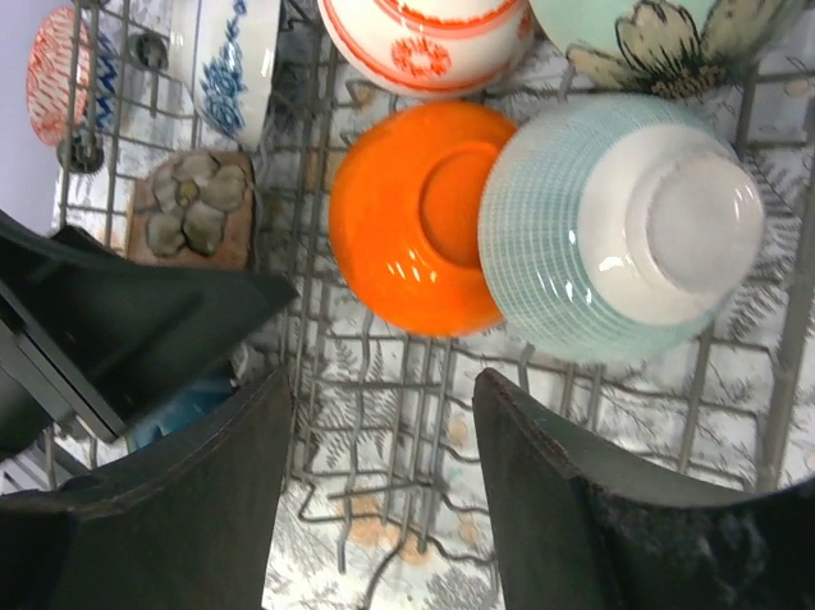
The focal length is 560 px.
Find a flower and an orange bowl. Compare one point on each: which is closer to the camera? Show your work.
Flower: at (678, 60), depth ≈ 20.4 cm
Orange bowl: at (417, 163), depth ≈ 23.3 cm
Comparison: 20.4 < 23.3
Answer: flower
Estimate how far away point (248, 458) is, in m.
0.102
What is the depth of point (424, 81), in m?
0.257
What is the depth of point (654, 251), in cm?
17.9
